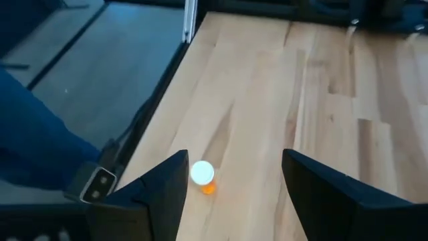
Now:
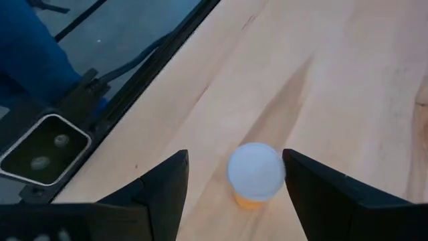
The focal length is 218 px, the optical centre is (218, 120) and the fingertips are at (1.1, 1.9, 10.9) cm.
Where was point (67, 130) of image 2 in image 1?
[105, 174]
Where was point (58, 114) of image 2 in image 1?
[101, 167]
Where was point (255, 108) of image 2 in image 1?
[204, 141]
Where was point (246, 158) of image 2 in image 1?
[198, 168]
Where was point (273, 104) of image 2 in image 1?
[214, 137]
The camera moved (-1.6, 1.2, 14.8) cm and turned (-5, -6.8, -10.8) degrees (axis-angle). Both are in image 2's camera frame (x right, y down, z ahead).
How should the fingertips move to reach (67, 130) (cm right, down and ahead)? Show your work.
In image 1: (105, 174)
Lens distortion: small
With the camera's turn undone = (105, 174) rotated by (5, 6.8, 10.8) degrees = (131, 134)
Disparity in x = 131 − 67 = 64 px
Pixels from centre = 131 − 218 = -87 px
Depth = (focal length × move right − pixels from centre × move ahead) / disparity = (218 × (-1.6) − (-87) × 14.8) / 64 = (-348.8 − (-1287.6)) / 64 = 938.8 / 64 = 14.7 cm
Right of the camera = (x − centre x) × depth / focal length = (67 − 218) × 14.7 / 218 = -10.2 cm
Down from the camera = (y − centre y) × depth / focal length = (130 − 120) × 14.7 / 218 = 0.7 cm
From the fingertips = (right, down, depth) − fingertips = (-10.2, 0.7, 14.7) − (1.1, 1.9, 10.9) = (-11.3, -1.2, 3.8) cm
If I closed now, would that point be between the fingertips? no
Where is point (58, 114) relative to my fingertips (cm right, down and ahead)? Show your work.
In image 1: (101, 167)
Lens distortion: small
With the camera's turn undone = (101, 167) rotated by (5, 6.8, 10.8) degrees = (129, 127)
Disparity in x = 129 − 58 = 71 px
Pixels from centre = 129 − 218 = -89 px
Depth = (focal length × move right − pixels from centre × move ahead) / disparity = (218 × (-1.6) − (-89) × 14.8) / 71 = (-348.8 − (-1317.2)) / 71 = 968.4 / 71 = 13.6 cm
Right of the camera = (x − centre x) × depth / focal length = (58 − 218) × 13.6 / 218 = -10.0 cm
Down from the camera = (y − centre y) × depth / focal length = (114 − 120) × 13.6 / 218 = -0.4 cm
From the fingertips = (right, down, depth) − fingertips = (-10.0, -0.4, 13.6) − (1.1, 1.9, 10.9) = (-11.1, -2.3, 2.7) cm
If I closed now, would that point be between the fingertips? no
